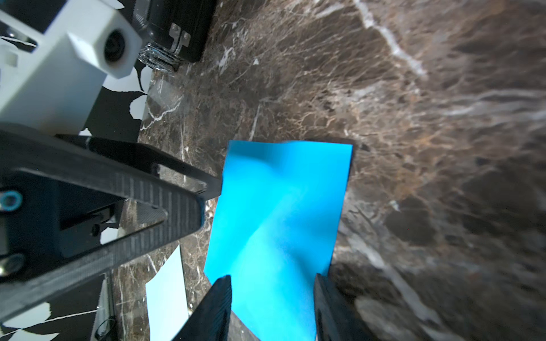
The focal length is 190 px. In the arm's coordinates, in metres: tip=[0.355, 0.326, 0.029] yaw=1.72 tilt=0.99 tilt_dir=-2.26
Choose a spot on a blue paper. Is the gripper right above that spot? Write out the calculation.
Blue paper: pixel (277, 213)
Spot straight below the gripper: (293, 277)
Offset right in the picture ≈ -0.011 m
Offset up in the picture ≈ 0.033 m
Picture right, in the arm's axes = (cos(yaw), sin(yaw)) = (cos(1.72), sin(1.72)) = (-0.149, 0.989)
Picture up, in the arm's axes = (-sin(yaw), cos(yaw)) = (-0.989, -0.149)
Move = offset right × picture right + offset up × picture up = -0.011 × (-0.149, 0.989) + 0.033 × (-0.989, -0.149) = (-0.031, -0.016) m
New position = tip + move = (0.355, 0.326) + (-0.031, -0.016) = (0.324, 0.310) m
Distance to move = √((-0.031)² + (-0.016)²) = 0.035 m
Lined up (within 0.02 m)? 0.035 ≥ 0.02, so no
